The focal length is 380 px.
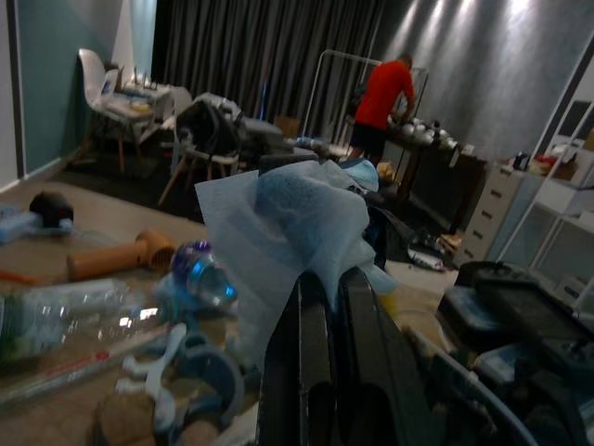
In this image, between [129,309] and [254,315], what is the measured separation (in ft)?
1.089

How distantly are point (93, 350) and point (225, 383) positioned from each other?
0.134 meters

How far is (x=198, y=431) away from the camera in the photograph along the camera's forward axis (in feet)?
0.911

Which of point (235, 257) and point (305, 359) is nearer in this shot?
point (305, 359)

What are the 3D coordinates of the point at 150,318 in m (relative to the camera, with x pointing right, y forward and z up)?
(-0.154, 0.399, -0.105)

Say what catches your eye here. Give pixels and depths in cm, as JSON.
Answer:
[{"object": "crumpled tissue", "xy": [278, 232], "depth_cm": 11.7}]

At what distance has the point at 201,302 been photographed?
389 millimetres

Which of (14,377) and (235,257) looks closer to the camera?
(235,257)

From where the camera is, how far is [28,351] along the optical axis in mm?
282

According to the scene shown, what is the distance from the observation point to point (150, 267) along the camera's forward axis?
1.583 feet

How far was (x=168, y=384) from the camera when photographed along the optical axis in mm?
328

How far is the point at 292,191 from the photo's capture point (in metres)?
0.115

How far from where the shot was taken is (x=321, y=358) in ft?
0.218

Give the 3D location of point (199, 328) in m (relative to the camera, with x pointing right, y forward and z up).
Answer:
(-0.103, 0.399, -0.116)

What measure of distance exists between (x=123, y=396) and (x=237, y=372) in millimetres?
95

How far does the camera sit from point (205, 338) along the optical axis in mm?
369

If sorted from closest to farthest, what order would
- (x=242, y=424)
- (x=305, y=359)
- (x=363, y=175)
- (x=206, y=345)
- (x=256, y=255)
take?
(x=305, y=359), (x=256, y=255), (x=363, y=175), (x=242, y=424), (x=206, y=345)
